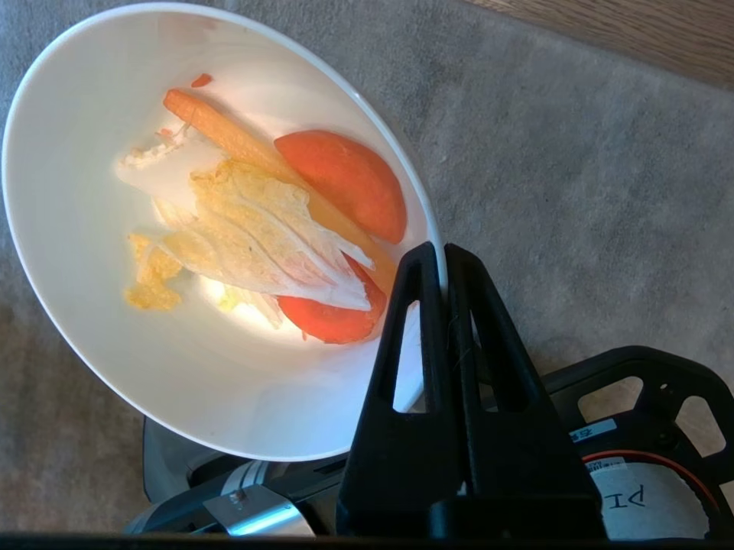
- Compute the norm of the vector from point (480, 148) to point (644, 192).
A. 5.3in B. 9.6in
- B
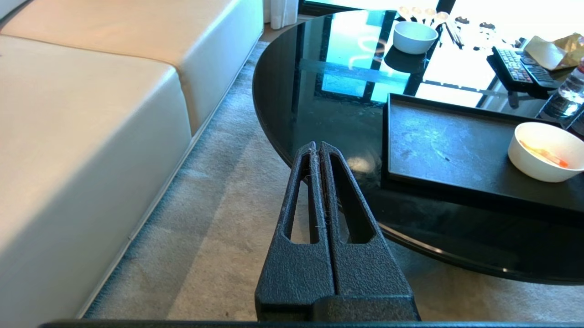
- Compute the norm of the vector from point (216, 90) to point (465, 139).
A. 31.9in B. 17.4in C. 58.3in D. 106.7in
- A
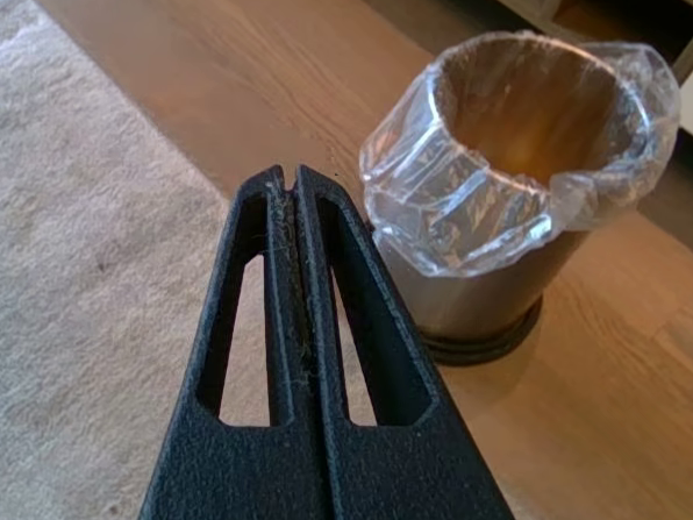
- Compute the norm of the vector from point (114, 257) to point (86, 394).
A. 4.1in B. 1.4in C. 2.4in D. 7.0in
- D
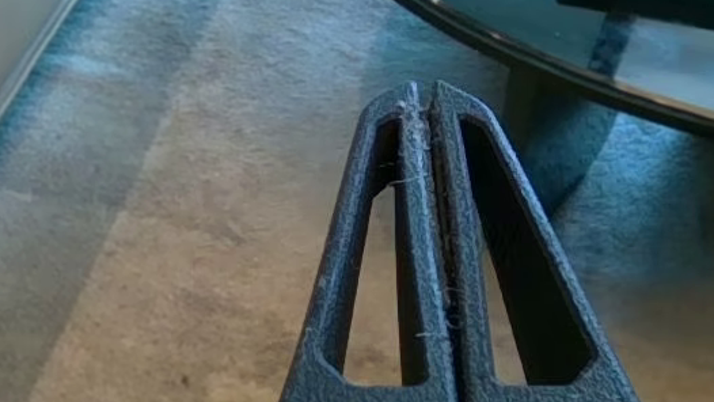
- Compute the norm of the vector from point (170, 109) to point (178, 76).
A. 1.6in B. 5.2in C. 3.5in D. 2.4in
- D
